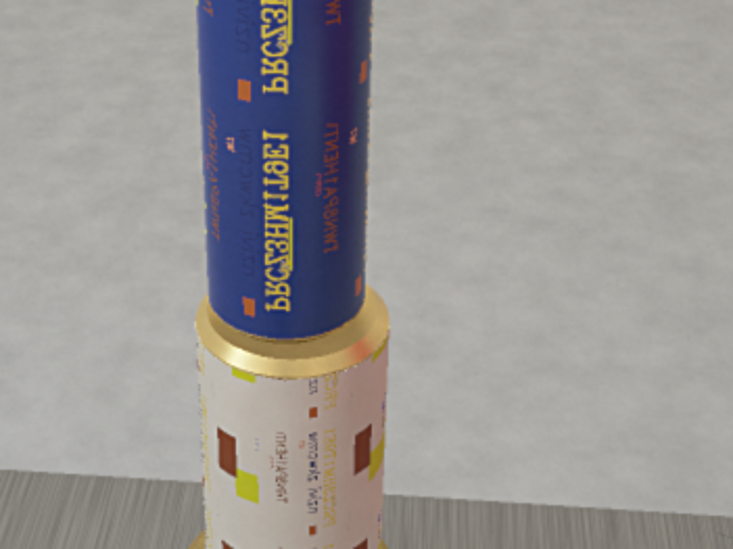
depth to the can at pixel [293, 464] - 20 in
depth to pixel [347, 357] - 20 in
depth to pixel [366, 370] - 20 in
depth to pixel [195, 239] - 87 in
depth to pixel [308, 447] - 20 in
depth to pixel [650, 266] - 86 in
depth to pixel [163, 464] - 71 in
